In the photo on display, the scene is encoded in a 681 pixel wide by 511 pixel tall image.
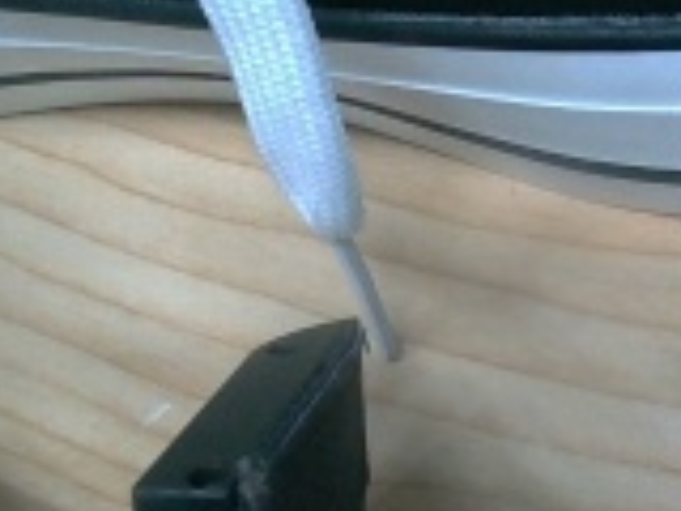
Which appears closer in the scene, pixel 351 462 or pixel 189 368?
pixel 351 462

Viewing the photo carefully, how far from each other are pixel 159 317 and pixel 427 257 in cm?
3.6

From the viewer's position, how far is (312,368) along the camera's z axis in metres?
0.083

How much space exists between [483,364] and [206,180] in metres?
0.051

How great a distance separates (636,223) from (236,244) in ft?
0.180

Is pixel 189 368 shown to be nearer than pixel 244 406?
No

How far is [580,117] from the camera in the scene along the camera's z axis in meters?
0.104

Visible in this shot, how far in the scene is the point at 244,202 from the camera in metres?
0.138

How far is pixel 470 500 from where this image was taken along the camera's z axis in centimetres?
10.6

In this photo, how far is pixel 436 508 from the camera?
4.18 inches

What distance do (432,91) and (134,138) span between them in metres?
0.055

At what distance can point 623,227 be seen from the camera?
121 millimetres

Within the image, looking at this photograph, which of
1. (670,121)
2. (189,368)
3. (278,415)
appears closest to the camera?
(278,415)

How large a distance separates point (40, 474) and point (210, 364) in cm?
2.4

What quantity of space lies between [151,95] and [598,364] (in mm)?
74

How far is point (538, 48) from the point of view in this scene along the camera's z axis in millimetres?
100

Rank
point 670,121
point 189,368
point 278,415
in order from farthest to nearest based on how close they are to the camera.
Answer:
point 189,368
point 670,121
point 278,415

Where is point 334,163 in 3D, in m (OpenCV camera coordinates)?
(0.000, -0.009, 0.094)

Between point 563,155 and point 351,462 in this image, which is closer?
point 351,462

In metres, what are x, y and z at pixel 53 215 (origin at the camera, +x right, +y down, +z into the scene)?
(-0.039, -0.005, 0.143)

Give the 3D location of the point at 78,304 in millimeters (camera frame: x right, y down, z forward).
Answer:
(-34, 7, 134)

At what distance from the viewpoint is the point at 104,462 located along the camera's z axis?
4.73 inches

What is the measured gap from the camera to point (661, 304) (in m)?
0.113
